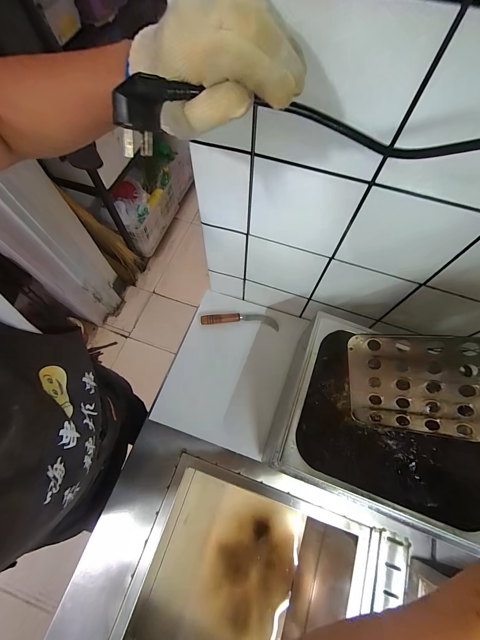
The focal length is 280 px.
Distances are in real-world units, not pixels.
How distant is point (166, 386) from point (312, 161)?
65.8 cm

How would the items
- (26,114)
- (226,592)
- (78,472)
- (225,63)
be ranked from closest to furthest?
(225,63) < (26,114) < (78,472) < (226,592)

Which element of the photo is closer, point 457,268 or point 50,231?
point 457,268

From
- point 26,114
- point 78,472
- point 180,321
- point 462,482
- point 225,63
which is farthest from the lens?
point 180,321

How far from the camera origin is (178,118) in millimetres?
245

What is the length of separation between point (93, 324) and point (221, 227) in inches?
70.34

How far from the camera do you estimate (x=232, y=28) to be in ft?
0.633

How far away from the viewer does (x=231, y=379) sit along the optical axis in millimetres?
778

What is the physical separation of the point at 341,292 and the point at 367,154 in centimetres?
29.4

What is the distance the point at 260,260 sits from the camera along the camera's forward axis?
563 millimetres

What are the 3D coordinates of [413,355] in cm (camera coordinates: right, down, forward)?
(27.6, 5.6, 44.0)

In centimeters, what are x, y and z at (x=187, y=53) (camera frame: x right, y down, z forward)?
(-4.0, -20.0, 20.8)

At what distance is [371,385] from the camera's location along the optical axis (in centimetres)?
48.6

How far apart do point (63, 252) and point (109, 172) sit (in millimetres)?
696

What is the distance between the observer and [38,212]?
118.4 centimetres

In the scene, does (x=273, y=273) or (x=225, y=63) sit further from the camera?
(x=273, y=273)

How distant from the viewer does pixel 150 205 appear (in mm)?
2033

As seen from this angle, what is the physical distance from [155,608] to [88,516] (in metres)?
0.274

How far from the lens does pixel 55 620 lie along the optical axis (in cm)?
53.1

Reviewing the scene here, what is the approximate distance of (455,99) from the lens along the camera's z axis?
10.07 inches

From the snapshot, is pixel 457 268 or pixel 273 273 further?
pixel 273 273

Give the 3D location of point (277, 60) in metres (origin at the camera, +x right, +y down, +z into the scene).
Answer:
(0.027, -0.191, 0.204)

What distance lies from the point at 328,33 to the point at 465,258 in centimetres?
33.3
